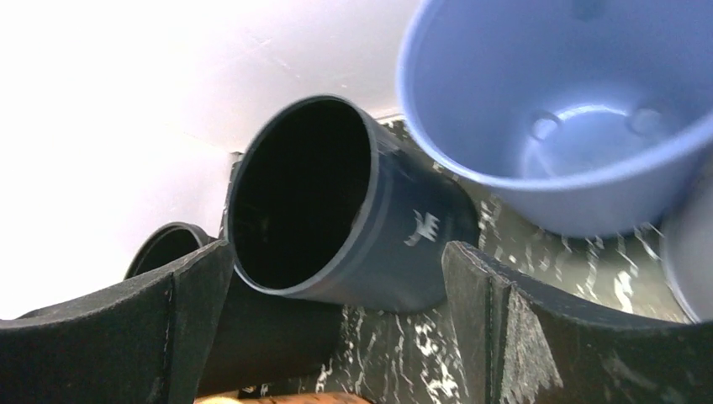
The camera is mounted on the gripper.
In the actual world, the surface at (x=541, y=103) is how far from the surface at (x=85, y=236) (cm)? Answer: 83.6 cm.
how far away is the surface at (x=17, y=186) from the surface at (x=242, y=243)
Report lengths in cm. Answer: 50.7 cm.
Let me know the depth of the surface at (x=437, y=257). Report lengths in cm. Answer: 44.1 cm.
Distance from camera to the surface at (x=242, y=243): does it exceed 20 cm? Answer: Yes.
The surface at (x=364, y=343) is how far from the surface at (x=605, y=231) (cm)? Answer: 37.2 cm.
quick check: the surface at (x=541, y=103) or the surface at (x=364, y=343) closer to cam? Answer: The surface at (x=541, y=103).
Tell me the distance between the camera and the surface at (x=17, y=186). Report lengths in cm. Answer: 63.7 cm.
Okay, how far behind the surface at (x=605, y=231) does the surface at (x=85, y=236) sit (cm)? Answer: 32.5 cm.
